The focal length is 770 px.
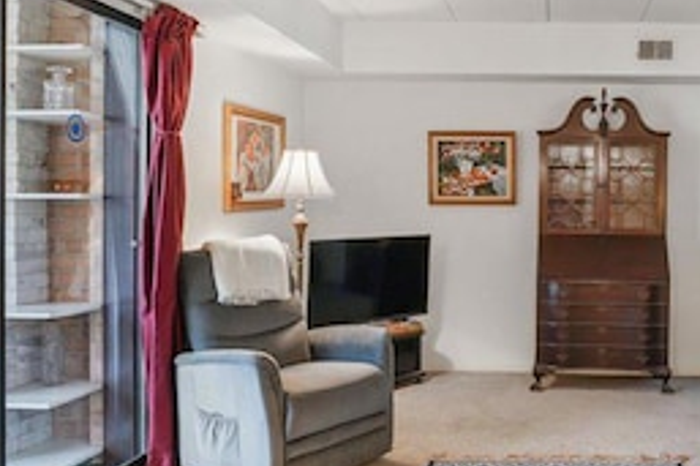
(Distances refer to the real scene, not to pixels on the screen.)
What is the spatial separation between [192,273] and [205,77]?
117 centimetres

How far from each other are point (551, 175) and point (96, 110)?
9.55 feet

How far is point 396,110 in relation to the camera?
5966 mm

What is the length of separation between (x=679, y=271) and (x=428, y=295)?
1.91m

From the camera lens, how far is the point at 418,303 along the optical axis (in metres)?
5.66

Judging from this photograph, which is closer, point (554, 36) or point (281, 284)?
point (281, 284)

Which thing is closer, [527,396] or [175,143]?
[175,143]

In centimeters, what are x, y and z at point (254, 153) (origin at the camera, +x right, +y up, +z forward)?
(-54, 50, 519)

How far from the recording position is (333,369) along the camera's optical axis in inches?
160

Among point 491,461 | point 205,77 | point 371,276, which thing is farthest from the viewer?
point 371,276

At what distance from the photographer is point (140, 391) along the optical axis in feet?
13.7

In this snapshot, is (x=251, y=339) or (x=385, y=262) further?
(x=385, y=262)

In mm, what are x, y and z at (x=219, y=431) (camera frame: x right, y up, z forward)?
(-555, -926, 3862)

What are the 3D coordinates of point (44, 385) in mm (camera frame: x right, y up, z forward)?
(-1359, -721, 4130)

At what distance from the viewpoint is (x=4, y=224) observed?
3.32 meters

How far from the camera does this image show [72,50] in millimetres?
3933

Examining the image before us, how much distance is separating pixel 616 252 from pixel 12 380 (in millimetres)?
3562

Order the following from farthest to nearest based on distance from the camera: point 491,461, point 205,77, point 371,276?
point 371,276 → point 205,77 → point 491,461

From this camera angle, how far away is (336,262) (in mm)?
5293

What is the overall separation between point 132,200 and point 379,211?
2.26m

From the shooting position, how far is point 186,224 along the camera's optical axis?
440 centimetres

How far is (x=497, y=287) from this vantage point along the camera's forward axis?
19.1ft

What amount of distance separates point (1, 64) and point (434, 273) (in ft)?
11.1
